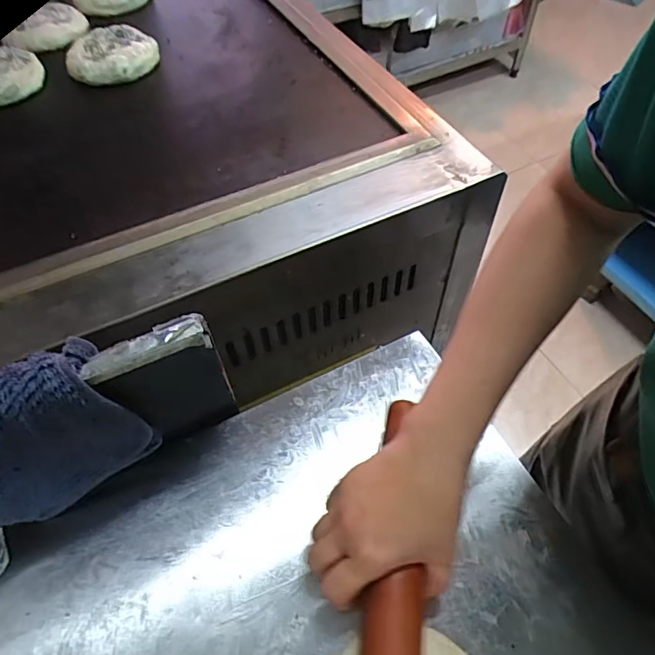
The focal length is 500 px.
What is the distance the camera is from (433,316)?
705 millimetres

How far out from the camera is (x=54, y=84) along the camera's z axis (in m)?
0.718

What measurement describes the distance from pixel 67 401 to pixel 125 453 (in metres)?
0.097

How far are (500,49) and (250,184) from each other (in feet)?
7.025

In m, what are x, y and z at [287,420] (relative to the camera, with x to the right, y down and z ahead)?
(-0.037, 0.087, 0.461)

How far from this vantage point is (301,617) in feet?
1.217

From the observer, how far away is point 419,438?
0.335 metres

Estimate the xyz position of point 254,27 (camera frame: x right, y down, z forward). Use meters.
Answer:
(-0.120, -0.492, 0.815)

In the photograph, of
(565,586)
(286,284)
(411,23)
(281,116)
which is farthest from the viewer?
(411,23)

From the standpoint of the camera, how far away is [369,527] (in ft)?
1.074

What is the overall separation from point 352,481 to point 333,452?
0.296 ft

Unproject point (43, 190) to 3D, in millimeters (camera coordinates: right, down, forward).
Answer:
(-326, -157, 570)

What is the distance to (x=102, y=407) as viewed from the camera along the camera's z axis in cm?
33.9

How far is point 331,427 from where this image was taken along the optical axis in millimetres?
463

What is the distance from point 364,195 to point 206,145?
0.737 ft

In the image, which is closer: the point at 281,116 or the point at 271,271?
the point at 271,271

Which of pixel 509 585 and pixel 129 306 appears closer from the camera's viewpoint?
pixel 509 585

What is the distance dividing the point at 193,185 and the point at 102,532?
0.363 m

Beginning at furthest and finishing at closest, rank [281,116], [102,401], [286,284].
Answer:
[281,116]
[286,284]
[102,401]

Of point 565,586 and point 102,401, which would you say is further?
point 565,586

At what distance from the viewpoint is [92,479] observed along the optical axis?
1.337 ft

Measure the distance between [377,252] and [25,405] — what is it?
363 mm

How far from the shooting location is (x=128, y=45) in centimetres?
74.2
